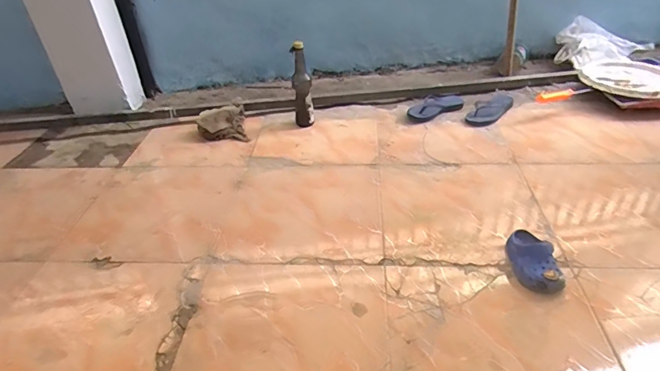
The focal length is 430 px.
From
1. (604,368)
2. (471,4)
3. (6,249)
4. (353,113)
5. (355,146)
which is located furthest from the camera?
(471,4)

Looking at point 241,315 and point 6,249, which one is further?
point 6,249

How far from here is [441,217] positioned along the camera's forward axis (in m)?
1.07

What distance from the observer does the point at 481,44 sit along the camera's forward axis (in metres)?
1.83

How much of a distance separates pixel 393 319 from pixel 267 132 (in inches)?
33.36

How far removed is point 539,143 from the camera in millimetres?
1347

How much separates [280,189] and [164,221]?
31.9 cm

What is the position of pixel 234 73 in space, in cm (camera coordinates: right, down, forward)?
(-39.6, -46.3, 176.9)

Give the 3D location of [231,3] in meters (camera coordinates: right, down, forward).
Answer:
(-0.373, -0.688, 1.618)

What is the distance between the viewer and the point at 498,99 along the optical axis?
5.091 ft

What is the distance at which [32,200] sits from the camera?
1.26m

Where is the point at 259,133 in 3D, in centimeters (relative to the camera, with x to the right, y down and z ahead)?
(-24.6, -18.3, 148.8)

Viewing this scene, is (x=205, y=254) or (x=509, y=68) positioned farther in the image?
(x=509, y=68)

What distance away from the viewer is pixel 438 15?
1755 millimetres

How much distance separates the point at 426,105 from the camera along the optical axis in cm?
148.4

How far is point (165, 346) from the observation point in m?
0.83

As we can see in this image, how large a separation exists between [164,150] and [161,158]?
7.9 cm

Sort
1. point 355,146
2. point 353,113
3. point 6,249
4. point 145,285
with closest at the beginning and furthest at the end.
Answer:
point 145,285 < point 6,249 < point 355,146 < point 353,113

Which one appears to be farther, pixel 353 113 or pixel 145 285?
pixel 353 113

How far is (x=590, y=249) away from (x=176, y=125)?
1.34 m

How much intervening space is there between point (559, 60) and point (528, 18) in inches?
9.77

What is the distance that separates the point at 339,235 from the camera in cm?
103.6

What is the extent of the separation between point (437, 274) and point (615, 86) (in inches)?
41.66
